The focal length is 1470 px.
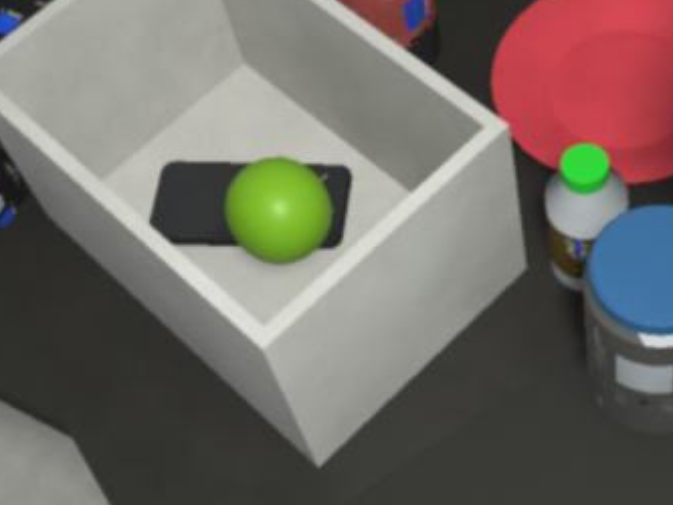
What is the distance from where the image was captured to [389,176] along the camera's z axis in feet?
3.506

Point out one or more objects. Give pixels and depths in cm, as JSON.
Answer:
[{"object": "plate", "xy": [625, 75], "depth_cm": 107.8}]

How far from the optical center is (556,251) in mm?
971

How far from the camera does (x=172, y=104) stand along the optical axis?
1.115 m

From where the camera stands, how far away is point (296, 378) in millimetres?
868

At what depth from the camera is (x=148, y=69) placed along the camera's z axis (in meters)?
1.073

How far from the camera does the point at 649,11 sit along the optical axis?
1.097 meters

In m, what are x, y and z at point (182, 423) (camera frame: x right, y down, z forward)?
(-0.103, 0.115, 0.998)

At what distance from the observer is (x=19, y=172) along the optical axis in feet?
3.610

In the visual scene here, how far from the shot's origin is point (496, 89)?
3.511 ft
